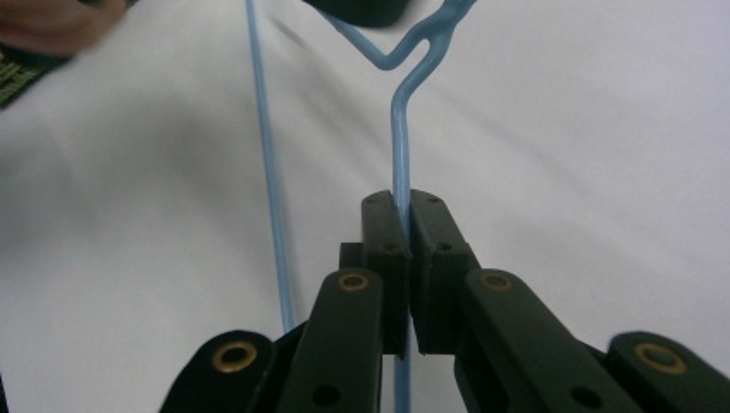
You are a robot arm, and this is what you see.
> Give me the depth of point (567, 52).
Options: 9.6 centimetres | 17.0 centimetres
17.0 centimetres
> Guess how far point (455, 67) is from the lens.
Options: 9.5 centimetres | 18.3 centimetres | 35.2 centimetres
18.3 centimetres
> Need depth of point (451, 90) from the camera.
Options: 9.3 centimetres | 34.7 centimetres | 67.3 centimetres | 17.9 centimetres
17.9 centimetres
> Along the viewing direction, how far away is point (555, 24)?
Options: 9.7 centimetres | 17.6 centimetres | 5.3 centimetres | 2.9 centimetres
17.6 centimetres
> Depth of point (668, 43) from the viewer?
Options: 28.3 centimetres | 15.9 centimetres
15.9 centimetres
